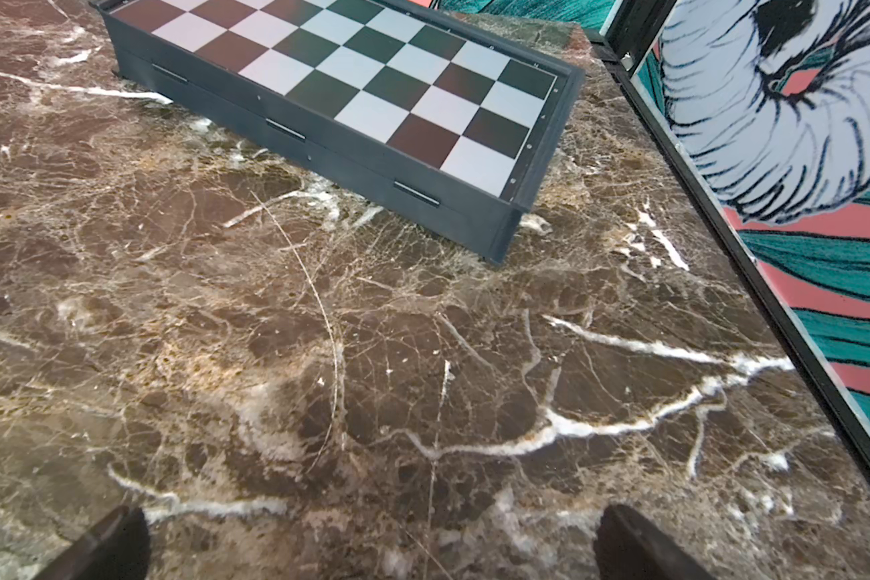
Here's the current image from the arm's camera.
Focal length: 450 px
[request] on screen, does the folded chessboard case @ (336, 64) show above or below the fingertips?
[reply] Above
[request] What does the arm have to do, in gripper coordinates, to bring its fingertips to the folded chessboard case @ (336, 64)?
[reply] Left 1.9 cm, then up 7.2 cm, then forward 19.7 cm
